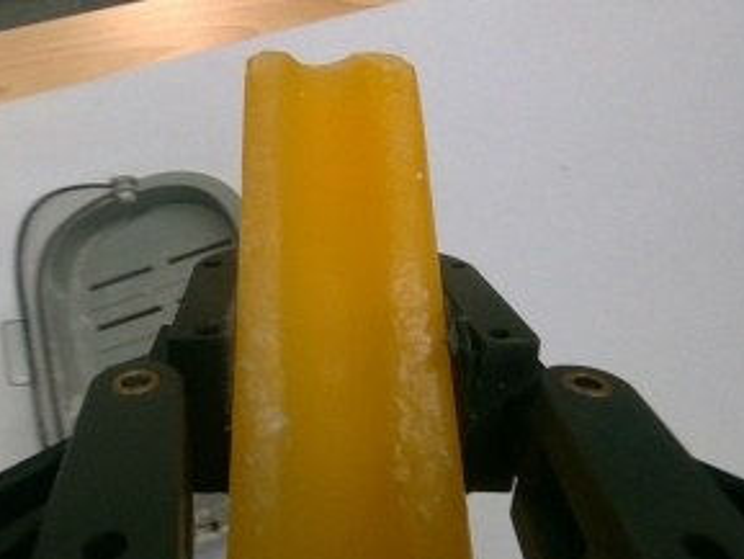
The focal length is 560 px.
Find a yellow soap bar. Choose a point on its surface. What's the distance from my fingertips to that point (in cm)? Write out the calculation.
Where the fingertips would meet: at (318, 285), depth ~ 10.8 cm
Yellow soap bar: at (348, 519), depth ~ 7.3 cm
Forward = object depth - fingertip depth = 7.3 - 10.8 = -3.5 cm
Right of the fingertips ~ 0.2 cm
Down from the fingertips ~ 3.2 cm
Straight-line distance = sqrt(forward**2 + right**2 + down**2) = sqrt((-3.5)**2 + 0.2**2 + 3.2**2) = 4.7 cm
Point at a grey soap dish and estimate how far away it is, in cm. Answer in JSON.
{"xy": [117, 238], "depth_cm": 21.1}
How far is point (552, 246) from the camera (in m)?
0.272
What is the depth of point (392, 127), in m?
0.096
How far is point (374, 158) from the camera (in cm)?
9.4
